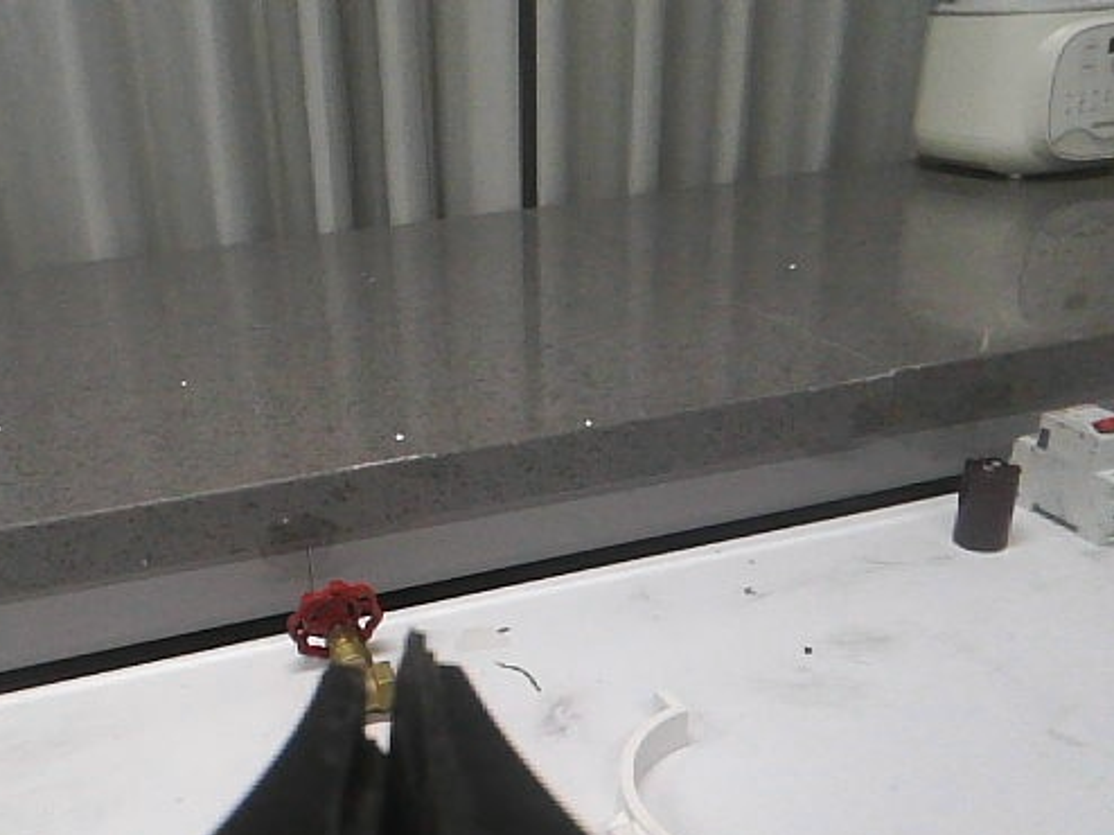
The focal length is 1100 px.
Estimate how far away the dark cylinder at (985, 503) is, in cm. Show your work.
Real size: about 5.5 cm
Edges: (977, 548), (993, 460)
Apparent size = sqrt((993 - 977)^2 + (548 - 460)^2) = 89 px
Depth = focal length * real size / apparent size = 1100 * 5.5 / 89 = 68.0 cm
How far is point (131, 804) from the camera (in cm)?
51.4
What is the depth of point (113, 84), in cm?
114.1
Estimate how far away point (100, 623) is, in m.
0.612
